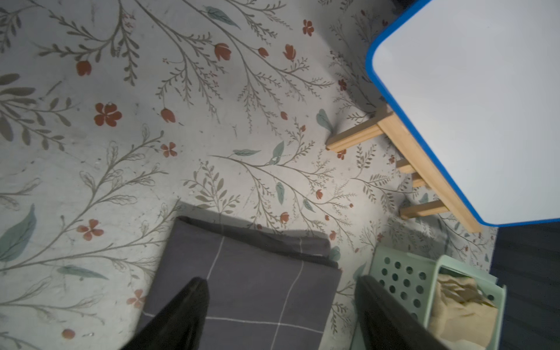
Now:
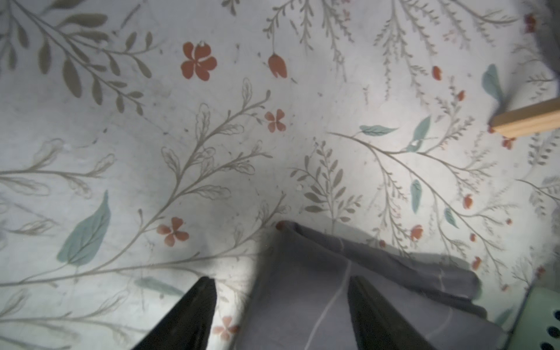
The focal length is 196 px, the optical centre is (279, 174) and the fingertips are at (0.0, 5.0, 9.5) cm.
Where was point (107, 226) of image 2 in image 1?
[33, 230]
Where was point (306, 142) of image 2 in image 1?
[194, 162]
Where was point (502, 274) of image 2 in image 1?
[352, 241]
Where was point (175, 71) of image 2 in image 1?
[89, 121]
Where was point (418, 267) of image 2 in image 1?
[283, 239]
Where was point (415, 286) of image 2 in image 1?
[281, 251]
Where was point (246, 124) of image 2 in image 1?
[146, 153]
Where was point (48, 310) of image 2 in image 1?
out of view
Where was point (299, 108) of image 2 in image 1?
[186, 141]
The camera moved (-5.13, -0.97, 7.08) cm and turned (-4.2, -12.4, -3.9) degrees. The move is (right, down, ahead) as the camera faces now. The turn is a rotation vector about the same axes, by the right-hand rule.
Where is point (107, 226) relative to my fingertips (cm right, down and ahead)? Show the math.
Same point in image 1: (33, 230)
Lens distortion: small
With the camera's turn undone = (33, 230) rotated by (4.2, 12.4, 3.9) degrees = (120, 193)
Parallax in y = 193 − 226 = -33 px
Pixels from centre = 193 − 174 = 19 px
Depth = (focal length × move down − pixels from centre × move ahead) / parallax = (196 × (-0.97) − 19 × 7.08) / (-33) = (-190.12 − 134.52) / (-33) = -324.64 / (-33) = 9.8 cm
Right of the camera = (x − centre x) × depth / focal length = (107 − 279) × 9.8 / 196 = -8.6 cm
Down from the camera = (y − centre y) × depth / focal length = (226 − 174) × 9.8 / 196 = 2.6 cm
Offset = (right, down, depth) − fingertips = (-8.6, 2.6, 9.8) − (0.0, 5.0, 9.5) = (-8.6, -2.4, 0.3) cm
Would the fingertips close on that exact spot? no
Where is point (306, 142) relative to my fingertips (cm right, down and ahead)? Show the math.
Same point in image 1: (194, 162)
Lens distortion: small
With the camera's turn undone = (194, 162) rotated by (4.2, 12.4, 3.9) degrees = (242, 145)
Parallax in x = 242 − 306 = -64 px
Pixels from centre = 242 − 279 = -37 px
Depth = (focal length × move right − pixels from centre × move ahead) / parallax = (196 × (-5.13) − (-37) × 7.08) / (-64) = (-1005.48 − (-261.96)) / (-64) = -743.52 / (-64) = 11.6 cm
Right of the camera = (x − centre x) × depth / focal length = (306 − 279) × 11.6 / 196 = 1.6 cm
Down from the camera = (y − centre y) × depth / focal length = (142 − 174) × 11.6 / 196 = -1.9 cm
Offset = (right, down, depth) − fingertips = (1.6, -1.9, 11.6) − (0.0, 5.0, 9.5) = (1.6, -6.9, 2.1) cm
Would the fingertips close on that exact spot? no
